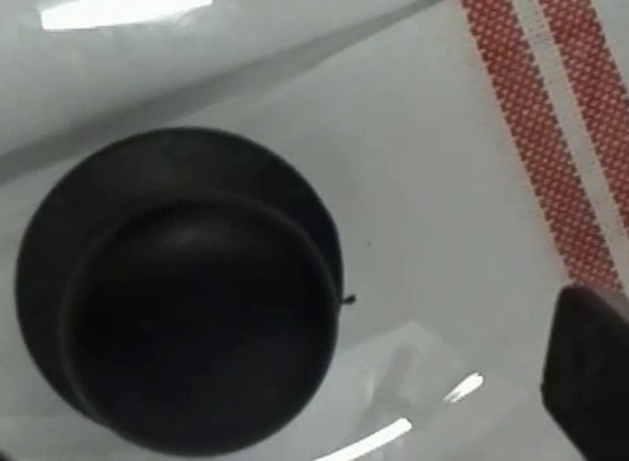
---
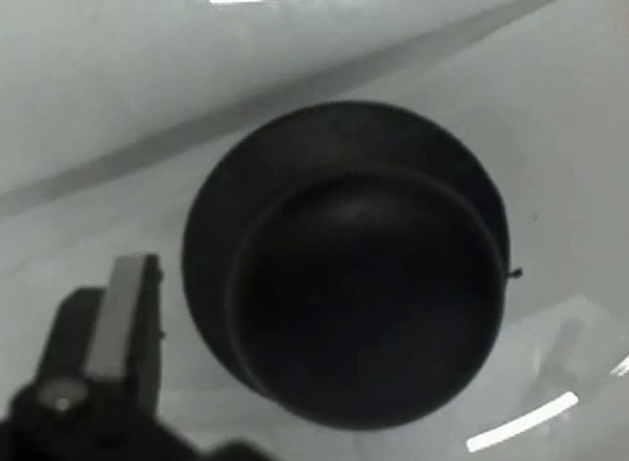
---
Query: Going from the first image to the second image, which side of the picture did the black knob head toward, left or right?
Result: Right.
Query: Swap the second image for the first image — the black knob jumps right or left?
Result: Left.
